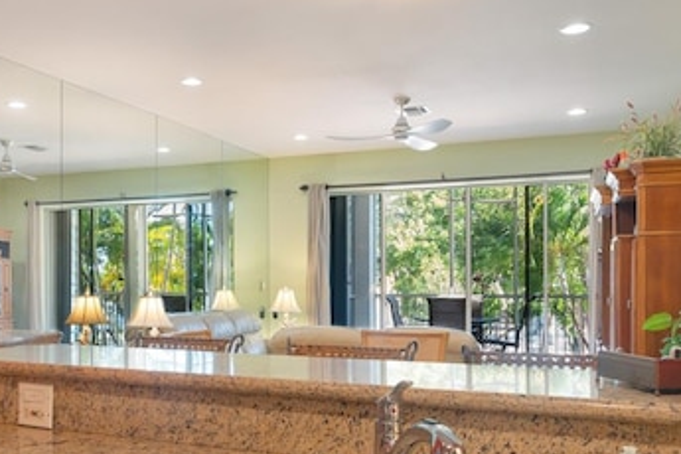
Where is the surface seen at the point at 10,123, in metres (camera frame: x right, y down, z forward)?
(-2.14, -0.67, 4.23)

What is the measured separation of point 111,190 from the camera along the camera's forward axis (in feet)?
17.5

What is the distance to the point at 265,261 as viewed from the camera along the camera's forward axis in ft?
25.7

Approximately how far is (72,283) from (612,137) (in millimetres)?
5025

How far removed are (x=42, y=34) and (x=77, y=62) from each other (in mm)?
506

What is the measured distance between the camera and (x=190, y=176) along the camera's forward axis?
6.50 m

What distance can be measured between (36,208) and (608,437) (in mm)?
3935

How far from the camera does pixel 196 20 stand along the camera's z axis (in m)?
3.62

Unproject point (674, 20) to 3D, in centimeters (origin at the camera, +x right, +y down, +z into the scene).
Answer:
(174, -108, 396)

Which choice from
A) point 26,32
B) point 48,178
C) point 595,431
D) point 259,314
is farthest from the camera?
point 259,314

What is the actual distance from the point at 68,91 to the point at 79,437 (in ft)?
11.9

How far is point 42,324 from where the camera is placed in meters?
4.33

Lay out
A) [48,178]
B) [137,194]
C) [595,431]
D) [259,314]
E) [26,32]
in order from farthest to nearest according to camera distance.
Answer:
[259,314] → [137,194] → [48,178] → [26,32] → [595,431]

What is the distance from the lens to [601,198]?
540cm

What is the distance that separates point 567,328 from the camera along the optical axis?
7.25m

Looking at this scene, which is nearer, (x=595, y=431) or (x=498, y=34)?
(x=595, y=431)

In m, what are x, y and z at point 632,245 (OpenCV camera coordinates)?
(1.65, 0.12, 4.15)

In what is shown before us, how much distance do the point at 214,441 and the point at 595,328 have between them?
587 cm

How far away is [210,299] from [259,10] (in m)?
3.71

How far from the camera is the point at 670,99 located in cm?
565

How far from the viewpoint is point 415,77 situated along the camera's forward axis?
15.7 ft

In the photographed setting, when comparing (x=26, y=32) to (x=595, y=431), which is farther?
(x=26, y=32)

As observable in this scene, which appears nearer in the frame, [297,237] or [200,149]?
[200,149]
